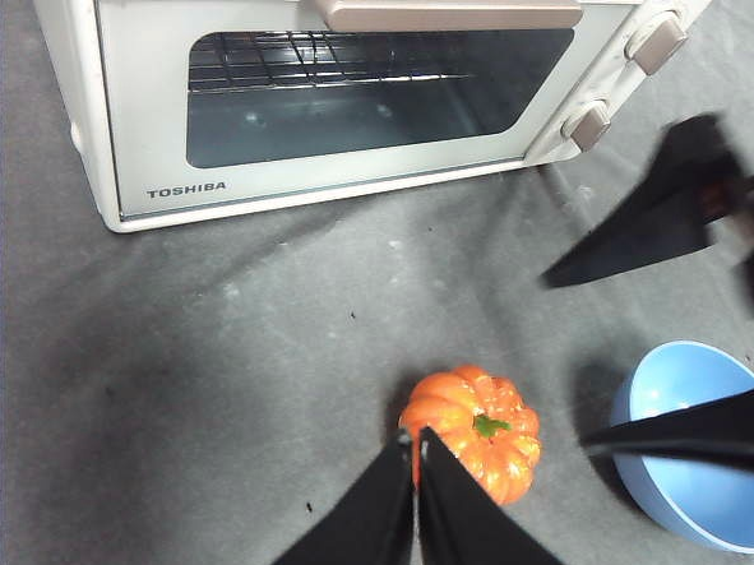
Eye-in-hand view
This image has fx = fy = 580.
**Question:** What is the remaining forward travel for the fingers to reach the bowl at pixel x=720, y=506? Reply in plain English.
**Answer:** Moving straight along its axis, the tool tip reaches the level of the bowl at pixel x=720, y=506 after 0.217 meters.

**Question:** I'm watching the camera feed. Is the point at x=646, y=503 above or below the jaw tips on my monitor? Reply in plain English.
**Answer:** In the camera image, the point at x=646, y=503 is below the jaw tips.

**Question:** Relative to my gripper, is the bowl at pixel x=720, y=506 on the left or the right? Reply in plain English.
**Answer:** Horizontally, the bowl at pixel x=720, y=506 is offset from the gripper to the right.

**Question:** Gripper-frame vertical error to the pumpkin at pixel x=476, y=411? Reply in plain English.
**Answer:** The TCP, moving up or down in gripper coordinates to center on the pumpkin at pixel x=476, y=411, needs to go 0.099 meters down.

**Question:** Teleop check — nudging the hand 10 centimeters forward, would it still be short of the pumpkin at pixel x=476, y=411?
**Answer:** yes

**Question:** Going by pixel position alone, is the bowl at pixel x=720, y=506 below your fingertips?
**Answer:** Yes.

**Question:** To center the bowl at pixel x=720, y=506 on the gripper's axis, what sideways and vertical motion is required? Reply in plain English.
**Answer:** The in-plane displacement from the gripper axis to the bowl at pixel x=720, y=506 amounts to 0.204 meters right and 0.194 meters down.

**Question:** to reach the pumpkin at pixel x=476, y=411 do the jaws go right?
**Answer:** yes

